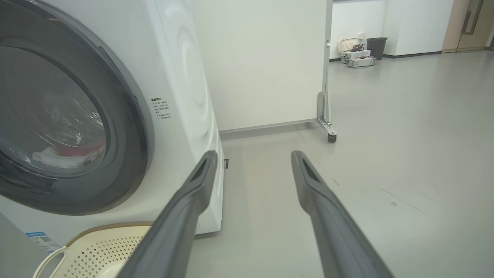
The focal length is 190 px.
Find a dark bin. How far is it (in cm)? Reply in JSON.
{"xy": [376, 43], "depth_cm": 232.2}
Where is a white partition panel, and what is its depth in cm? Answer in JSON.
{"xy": [266, 58], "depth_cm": 85.2}
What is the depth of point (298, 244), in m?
0.519
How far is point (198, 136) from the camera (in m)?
0.477
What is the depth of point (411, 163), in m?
0.720
